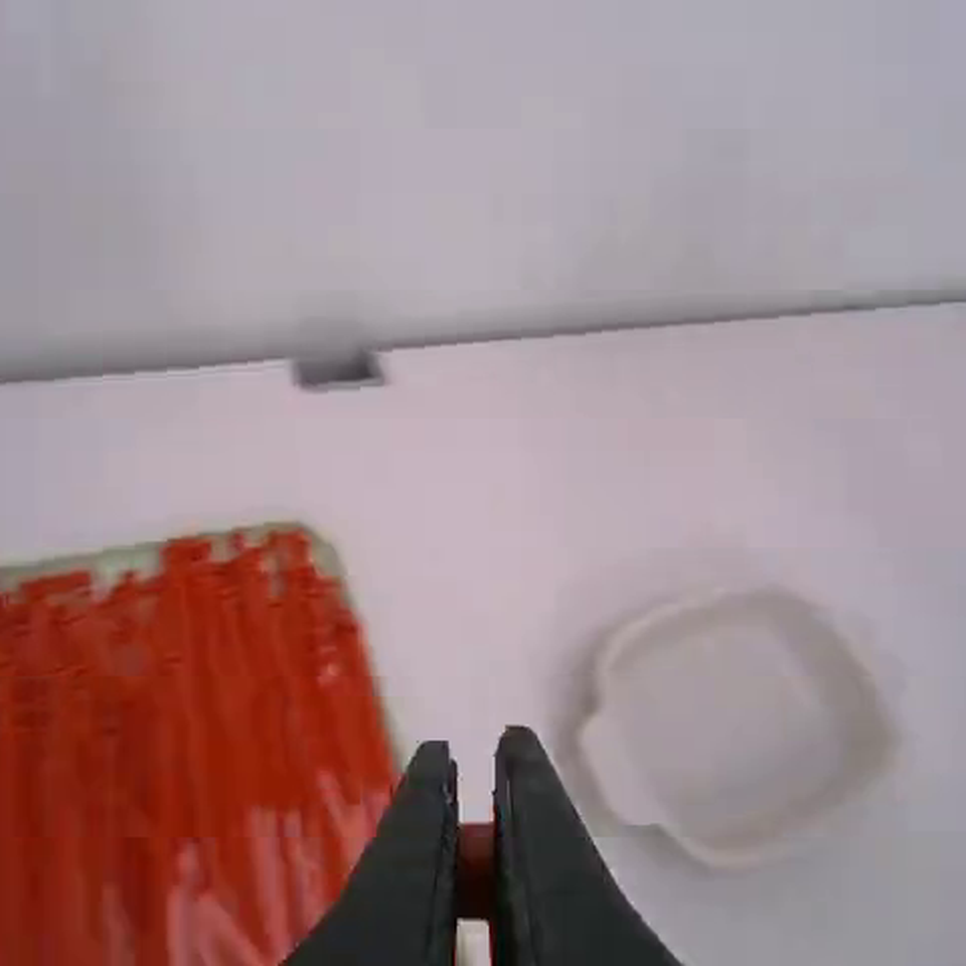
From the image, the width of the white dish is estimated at 6 inches.
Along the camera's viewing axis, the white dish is 19 inches out.
